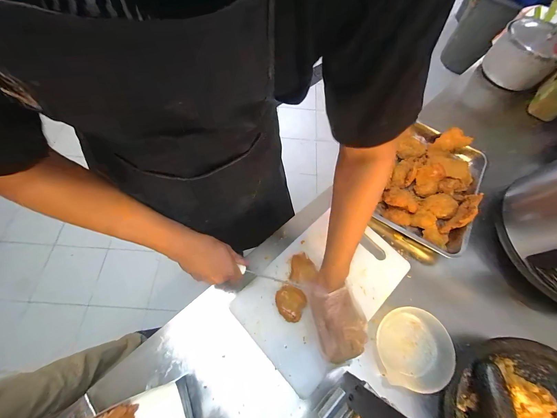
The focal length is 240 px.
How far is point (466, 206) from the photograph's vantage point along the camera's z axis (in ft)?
2.066

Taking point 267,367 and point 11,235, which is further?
point 11,235

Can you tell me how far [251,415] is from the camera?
47.7 centimetres

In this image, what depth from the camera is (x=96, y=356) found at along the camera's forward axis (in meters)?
0.860

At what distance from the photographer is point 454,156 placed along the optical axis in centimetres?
76.0

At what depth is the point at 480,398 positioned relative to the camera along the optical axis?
0.455 m

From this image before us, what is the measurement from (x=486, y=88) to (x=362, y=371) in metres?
1.121

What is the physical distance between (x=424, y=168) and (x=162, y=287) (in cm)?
139.3

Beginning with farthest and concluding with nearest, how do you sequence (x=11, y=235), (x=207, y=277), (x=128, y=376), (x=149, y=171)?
(x=11, y=235)
(x=128, y=376)
(x=207, y=277)
(x=149, y=171)

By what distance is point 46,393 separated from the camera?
2.149 ft

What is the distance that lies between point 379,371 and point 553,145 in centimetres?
101.3

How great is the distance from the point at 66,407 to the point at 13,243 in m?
1.125

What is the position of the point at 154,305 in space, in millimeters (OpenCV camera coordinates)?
(-670, 522, 1292)

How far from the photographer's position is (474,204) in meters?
0.610

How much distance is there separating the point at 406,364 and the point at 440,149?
597 millimetres

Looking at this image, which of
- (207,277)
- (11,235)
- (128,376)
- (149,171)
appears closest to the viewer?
(149,171)

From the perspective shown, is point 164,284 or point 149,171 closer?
point 149,171

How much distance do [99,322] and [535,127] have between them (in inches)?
82.40

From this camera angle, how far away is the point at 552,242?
54.1 centimetres

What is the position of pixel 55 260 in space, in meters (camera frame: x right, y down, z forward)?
(-1.232, 0.286, 1.322)

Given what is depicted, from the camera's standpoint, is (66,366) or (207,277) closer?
(207,277)

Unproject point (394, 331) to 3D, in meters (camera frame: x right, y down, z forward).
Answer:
(0.277, 0.293, 0.572)

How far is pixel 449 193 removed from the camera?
67.8 centimetres
